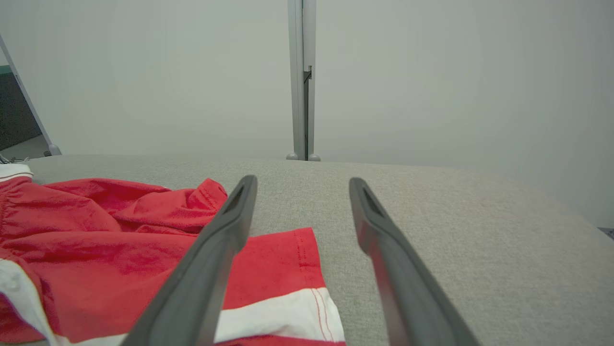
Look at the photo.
**Question:** At what distance from the camera does pixel column 268, row 301 appear? Answer in a sentence.
**Answer:** The camera sees pixel column 268, row 301 at a depth of 168 millimeters.

**Question:** Say which is nearer to the lens: pixel column 341, row 155 or pixel column 515, row 323. Answer in a sentence.
**Answer:** Between pixel column 341, row 155 and pixel column 515, row 323, the one closer to the camera is pixel column 515, row 323.

**Question:** Is pixel column 136, row 118 farther from the camera than pixel column 326, row 214? (yes/no)
**Answer:** yes

**Question:** Can you tell if pixel column 105, row 66 is closer to the camera than pixel column 481, row 289? (yes/no)
**Answer:** no

**Question:** Distance between pixel column 105, row 66 and pixel column 481, row 289 please
Answer in a sentence.
**Answer:** Pixel column 105, row 66 and pixel column 481, row 289 are 1010 millimeters apart.

